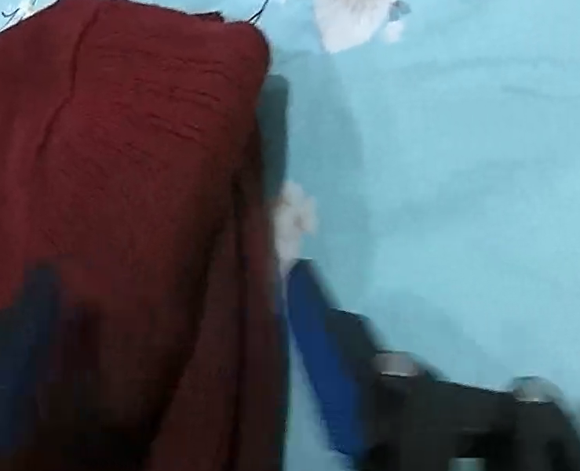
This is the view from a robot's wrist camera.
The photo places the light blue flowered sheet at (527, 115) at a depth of 14cm.
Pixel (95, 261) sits 13cm from the camera.
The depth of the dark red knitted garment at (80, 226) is 14cm.
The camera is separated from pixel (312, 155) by 17cm.
